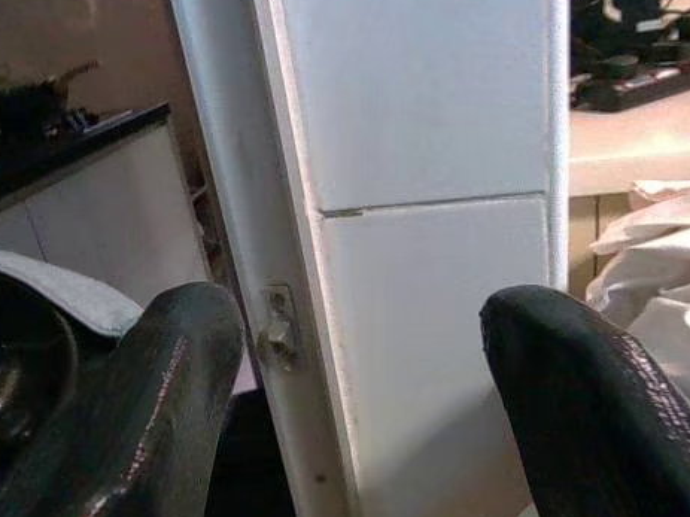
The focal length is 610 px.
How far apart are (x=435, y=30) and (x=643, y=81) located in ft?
1.634

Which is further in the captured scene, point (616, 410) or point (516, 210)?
point (516, 210)

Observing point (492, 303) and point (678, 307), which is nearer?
point (492, 303)

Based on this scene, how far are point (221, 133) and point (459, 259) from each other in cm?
15.0

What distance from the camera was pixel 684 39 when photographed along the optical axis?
0.746 meters

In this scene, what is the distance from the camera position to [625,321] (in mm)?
292

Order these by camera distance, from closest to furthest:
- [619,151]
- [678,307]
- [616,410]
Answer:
[616,410] → [678,307] → [619,151]

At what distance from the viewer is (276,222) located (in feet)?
1.113

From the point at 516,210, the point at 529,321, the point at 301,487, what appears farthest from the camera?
the point at 301,487

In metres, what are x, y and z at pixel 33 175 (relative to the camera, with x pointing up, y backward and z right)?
(0.137, -0.971, -0.513)

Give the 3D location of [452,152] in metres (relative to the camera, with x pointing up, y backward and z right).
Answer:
(0.055, -0.322, 0.056)

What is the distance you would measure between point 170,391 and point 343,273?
293 millimetres

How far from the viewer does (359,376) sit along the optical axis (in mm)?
393

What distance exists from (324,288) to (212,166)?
0.095m

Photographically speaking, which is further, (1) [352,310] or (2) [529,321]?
(1) [352,310]

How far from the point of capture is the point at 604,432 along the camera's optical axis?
67 millimetres

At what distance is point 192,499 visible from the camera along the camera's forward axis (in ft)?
0.247

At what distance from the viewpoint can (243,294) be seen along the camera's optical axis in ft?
1.193

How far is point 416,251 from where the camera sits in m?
0.350

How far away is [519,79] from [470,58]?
2.7 cm

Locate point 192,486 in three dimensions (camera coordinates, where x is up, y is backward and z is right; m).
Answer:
(-0.028, -0.075, -0.019)

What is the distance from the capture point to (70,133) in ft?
3.748

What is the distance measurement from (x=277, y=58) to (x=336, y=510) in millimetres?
316
